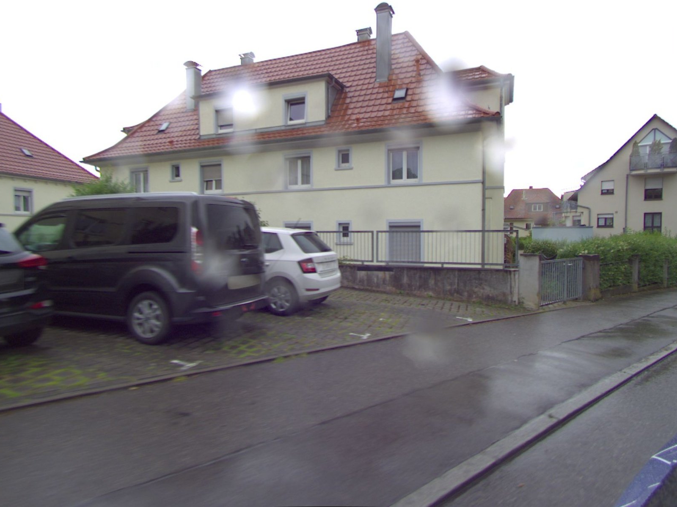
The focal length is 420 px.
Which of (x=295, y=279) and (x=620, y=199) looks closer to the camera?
(x=295, y=279)

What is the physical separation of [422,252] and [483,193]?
9.19 ft

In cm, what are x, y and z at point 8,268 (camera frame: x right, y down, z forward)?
(-329, 15, 412)

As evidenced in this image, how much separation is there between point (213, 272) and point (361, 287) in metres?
6.43

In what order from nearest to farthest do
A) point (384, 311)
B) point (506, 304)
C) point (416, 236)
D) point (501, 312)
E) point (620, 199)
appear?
1. point (384, 311)
2. point (501, 312)
3. point (506, 304)
4. point (416, 236)
5. point (620, 199)

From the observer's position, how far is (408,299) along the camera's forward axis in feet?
30.6

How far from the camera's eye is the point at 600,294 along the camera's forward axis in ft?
37.9

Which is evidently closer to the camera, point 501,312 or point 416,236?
point 501,312

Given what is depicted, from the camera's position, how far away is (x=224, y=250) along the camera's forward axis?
515cm

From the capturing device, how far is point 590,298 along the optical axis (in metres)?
11.5

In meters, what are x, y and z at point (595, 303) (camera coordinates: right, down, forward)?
(6.69, 1.26, 11.11)

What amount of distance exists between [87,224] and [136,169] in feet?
51.9

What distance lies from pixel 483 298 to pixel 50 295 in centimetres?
847

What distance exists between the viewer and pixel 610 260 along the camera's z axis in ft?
40.6

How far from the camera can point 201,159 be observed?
59.9 ft

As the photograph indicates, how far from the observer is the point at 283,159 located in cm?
1675

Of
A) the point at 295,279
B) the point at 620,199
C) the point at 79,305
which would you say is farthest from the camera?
the point at 620,199

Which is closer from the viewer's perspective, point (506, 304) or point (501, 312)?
point (501, 312)

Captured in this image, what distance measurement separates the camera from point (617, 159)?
35.9m

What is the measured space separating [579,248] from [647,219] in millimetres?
29716

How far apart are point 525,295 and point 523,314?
107 cm

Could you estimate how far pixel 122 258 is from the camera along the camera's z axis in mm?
5162

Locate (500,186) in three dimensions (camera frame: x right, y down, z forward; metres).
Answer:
(6.19, -2.45, 16.16)
